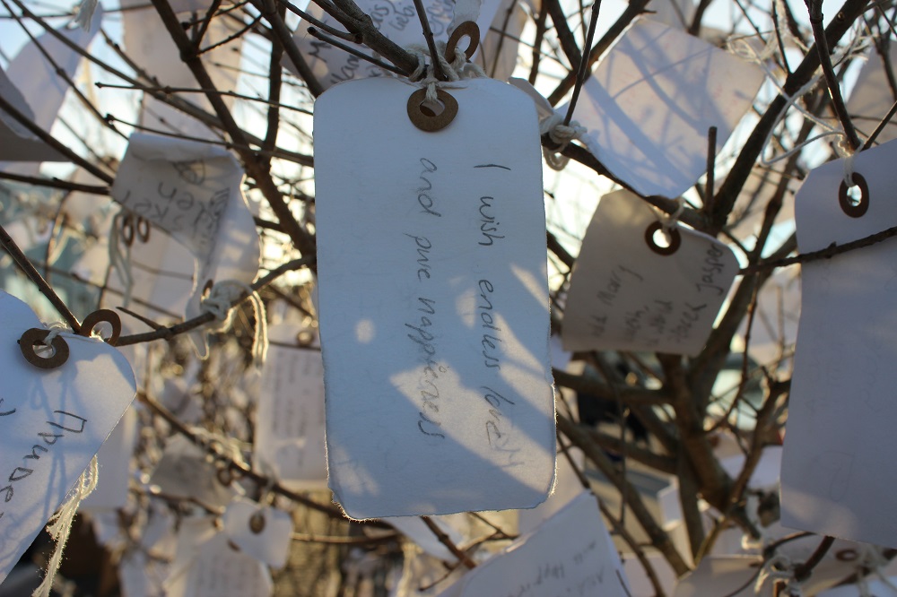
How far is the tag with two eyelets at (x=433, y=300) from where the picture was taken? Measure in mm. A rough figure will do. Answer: 263 millimetres
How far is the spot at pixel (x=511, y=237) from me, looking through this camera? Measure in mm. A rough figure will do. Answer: 269 millimetres
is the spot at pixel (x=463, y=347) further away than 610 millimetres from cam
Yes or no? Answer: no
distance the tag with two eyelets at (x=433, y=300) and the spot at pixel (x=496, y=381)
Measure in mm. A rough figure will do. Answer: 27 millimetres
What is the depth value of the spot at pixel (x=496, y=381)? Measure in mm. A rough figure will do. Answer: 261 millimetres
